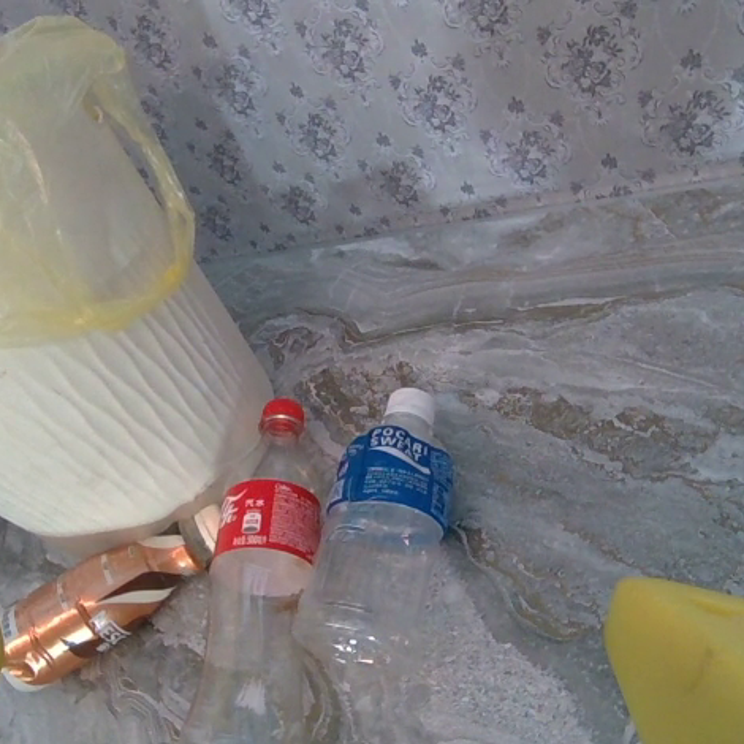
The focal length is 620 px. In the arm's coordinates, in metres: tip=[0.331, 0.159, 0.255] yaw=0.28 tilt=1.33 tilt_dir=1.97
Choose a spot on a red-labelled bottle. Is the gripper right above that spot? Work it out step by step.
Red-labelled bottle: pixel (247, 713)
Spot straight below the gripper: below the picture
Offset right in the picture ≈ -0.150 m
Offset up in the picture ≈ 0.091 m
Picture right, in the arm's axes = (cos(yaw), sin(yaw)) = (cos(0.28), sin(0.28)) = (0.961, 0.276)
Picture up, in the arm's axes = (-sin(yaw), cos(yaw)) = (-0.276, 0.961)
Move = offset right · picture right + offset up · picture up = -0.150 · (0.961, 0.276) + 0.091 · (-0.276, 0.961) = (-0.169, 0.046) m
New position = tip + move = (0.331, 0.159) + (-0.169, 0.046) = (0.162, 0.205) m
Length of the move = √((-0.169)² + 0.046²) = 0.175 m
Lined up (within 0.02 m)? 0.175 ≥ 0.02, so no
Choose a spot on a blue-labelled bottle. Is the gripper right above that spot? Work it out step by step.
Blue-labelled bottle: pixel (391, 497)
Spot straight below the gripper: below the picture
Offset right in the picture ≈ -0.032 m
Offset up in the picture ≈ 0.156 m
Picture right, in the arm's axes = (cos(yaw), sin(yaw)) = (cos(0.28), sin(0.28)) = (0.961, 0.276)
Picture up, in the arm's axes = (-sin(yaw), cos(yaw)) = (-0.276, 0.961)
Move = offset right · picture right + offset up · picture up = -0.032 · (0.961, 0.276) + 0.156 · (-0.276, 0.961) = (-0.074, 0.141) m
New position = tip + move = (0.331, 0.159) + (-0.074, 0.141) = (0.257, 0.300) m
Length of the move = √((-0.074)² + 0.141²) = 0.159 m
Lined up (within 0.02 m)? 0.159 ≥ 0.02, so no
